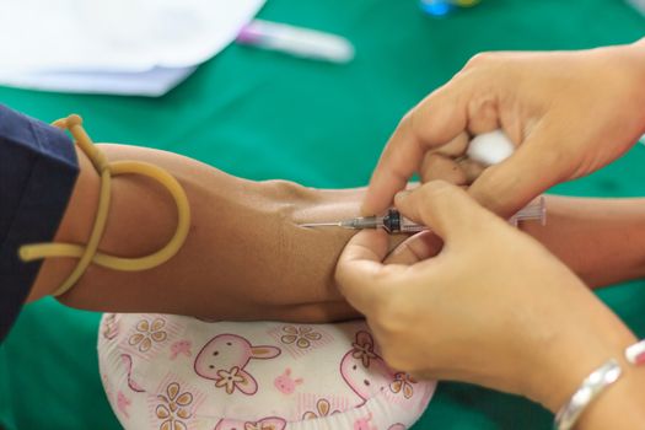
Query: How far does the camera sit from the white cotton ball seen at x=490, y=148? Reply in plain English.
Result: 0.502 metres.
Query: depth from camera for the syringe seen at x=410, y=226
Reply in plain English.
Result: 0.520 metres, roughly.
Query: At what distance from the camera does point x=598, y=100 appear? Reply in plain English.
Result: 0.493 metres.
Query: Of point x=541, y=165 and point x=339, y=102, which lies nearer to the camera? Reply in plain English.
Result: That would be point x=541, y=165.
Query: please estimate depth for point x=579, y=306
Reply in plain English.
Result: I'd estimate 0.440 metres.
